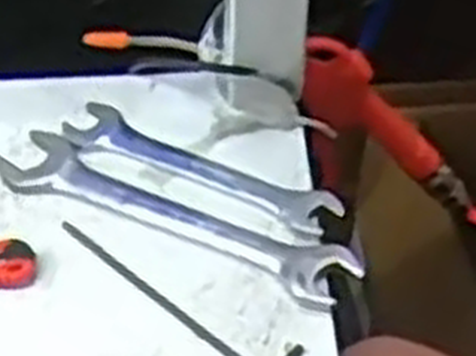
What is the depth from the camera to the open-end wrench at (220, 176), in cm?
64.0
